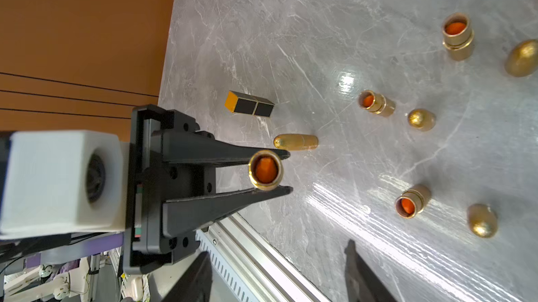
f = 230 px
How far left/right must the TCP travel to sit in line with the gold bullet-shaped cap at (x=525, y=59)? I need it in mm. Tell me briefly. 169 millimetres to the right or so.
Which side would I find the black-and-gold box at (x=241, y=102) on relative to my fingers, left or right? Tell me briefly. That's left.
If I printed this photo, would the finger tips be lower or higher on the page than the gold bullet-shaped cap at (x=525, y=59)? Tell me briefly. In the photo, the finger tips appear lower than the gold bullet-shaped cap at (x=525, y=59).
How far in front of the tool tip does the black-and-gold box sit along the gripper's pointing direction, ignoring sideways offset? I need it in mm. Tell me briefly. Approx. 232 millimetres.
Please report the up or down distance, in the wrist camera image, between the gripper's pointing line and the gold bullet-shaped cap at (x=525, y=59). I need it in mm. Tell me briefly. Move 61 millimetres up.
